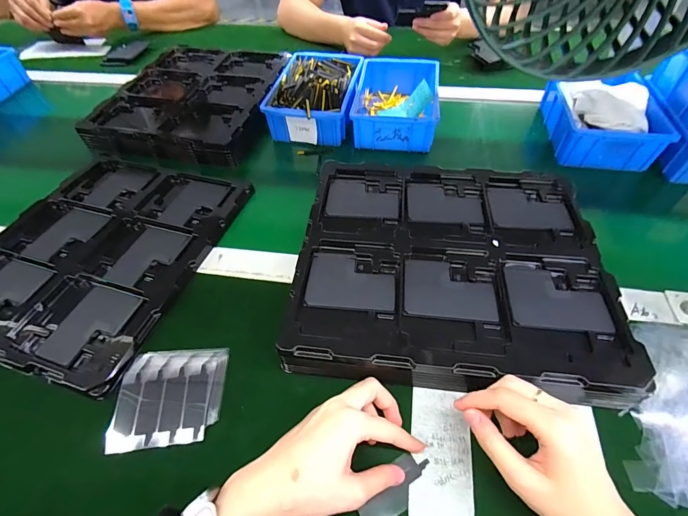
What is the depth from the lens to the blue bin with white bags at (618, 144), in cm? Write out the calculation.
Edges: (543, 122), (672, 123)
True span across the view: about 20.4 cm
Span in the image = sqrt((672 - 543)^2 + (123 - 122)^2) = 129 px
Focal length: about 350 px
Distance from the camera = focal length * true span / span in the image = 350 * 20.4 / 129 = 55.3 cm
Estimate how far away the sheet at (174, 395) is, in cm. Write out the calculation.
Edges: (105, 454), (228, 349)
True span across the view: about 15.6 cm
Span in the image = sqrt((228 - 105)^2 + (454 - 349)^2) = 162 px
Distance from the camera = focal length * true span / span in the image = 350 * 15.6 / 162 = 33.7 cm
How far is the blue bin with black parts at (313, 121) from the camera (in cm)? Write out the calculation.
Edges: (260, 103), (352, 102)
True span across the view: about 16.2 cm
Span in the image = sqrt((352 - 260)^2 + (103 - 102)^2) = 92 px
Distance from the camera = focal length * true span / span in the image = 350 * 16.2 / 92 = 61.6 cm
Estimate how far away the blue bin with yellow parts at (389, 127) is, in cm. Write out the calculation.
Edges: (394, 58), (394, 151)
True span across the view: about 16.2 cm
Span in the image = 151 - 58 = 93 px
Distance from the camera = focal length * true span / span in the image = 350 * 16.2 / 93 = 61.0 cm
